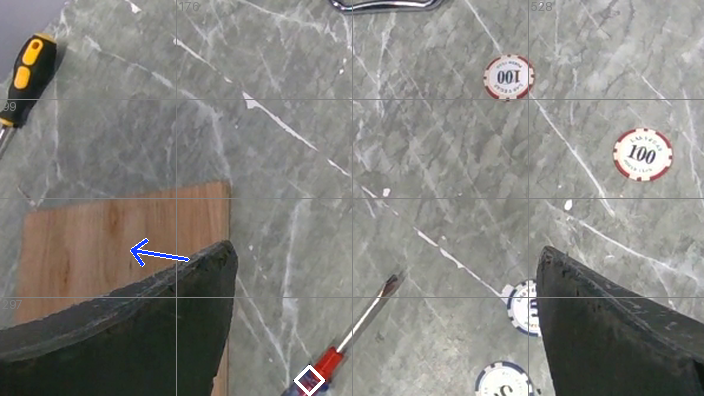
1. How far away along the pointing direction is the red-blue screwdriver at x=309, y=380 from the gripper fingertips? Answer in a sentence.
The red-blue screwdriver at x=309, y=380 lies ahead of the gripper tips, along the gripper axis, by 2 inches.
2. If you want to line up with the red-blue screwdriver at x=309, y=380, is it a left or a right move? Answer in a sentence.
To center on the red-blue screwdriver at x=309, y=380, the arm must translate left.
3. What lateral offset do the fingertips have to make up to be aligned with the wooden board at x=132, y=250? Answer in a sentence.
The lateral shift required before the jaws line up with the wooden board at x=132, y=250 is 10 inches to the left.
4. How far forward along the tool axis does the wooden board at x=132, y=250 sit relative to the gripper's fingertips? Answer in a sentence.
Along the gripper's pointing direction, the wooden board at x=132, y=250 lies ahead of the fingertips by 6 inches.
